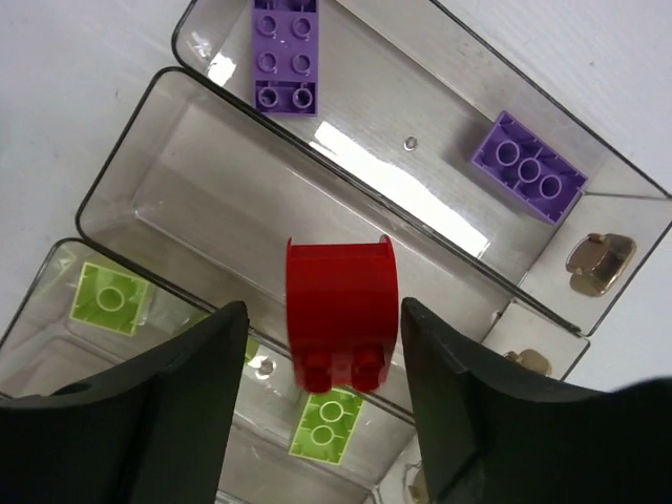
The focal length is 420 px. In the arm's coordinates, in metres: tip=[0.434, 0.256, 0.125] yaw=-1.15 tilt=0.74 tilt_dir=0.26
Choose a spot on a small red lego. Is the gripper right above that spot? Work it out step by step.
Small red lego: at (341, 286)
Spot straight below the gripper: (323, 308)
Offset right in the picture ~ 0.006 m
Offset up in the picture ~ 0.008 m
Picture right, in the arm's axes = (cos(yaw), sin(yaw)) = (cos(-1.15), sin(-1.15)) = (0.408, -0.913)
Picture up, in the arm's axes = (-sin(yaw), cos(yaw)) = (0.913, 0.408)
Move = offset right * picture right + offset up * picture up = 0.006 * (0.408, -0.913) + 0.008 * (0.913, 0.408) = (0.010, -0.002) m
New position = tip + move = (0.434, 0.256) + (0.010, -0.002) = (0.444, 0.254) m
Distance to move = sqrt(0.010**2 + (-0.002)**2) = 0.010 m
Lined up (within 0.02 m)? 0.010 < 0.02, so yes
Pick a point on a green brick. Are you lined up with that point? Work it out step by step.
Green brick: at (330, 414)
Spot straight below the gripper: (323, 308)
Offset right in the picture ~ 0.011 m
Offset up in the picture ~ -0.084 m
Picture right, in the arm's axes = (cos(yaw), sin(yaw)) = (cos(-1.15), sin(-1.15)) = (0.408, -0.913)
Picture up, in the arm's axes = (-sin(yaw), cos(yaw)) = (0.913, 0.408)
Move = offset right * picture right + offset up * picture up = 0.011 * (0.408, -0.913) + (-0.084) * (0.913, 0.408) = (-0.072, -0.044) m
New position = tip + move = (0.434, 0.256) + (-0.072, -0.044) = (0.362, 0.212) m
Distance to move = sqrt((-0.072)**2 + (-0.044)**2) = 0.084 m
Lined up (within 0.02 m)? 0.084 >= 0.02, so no
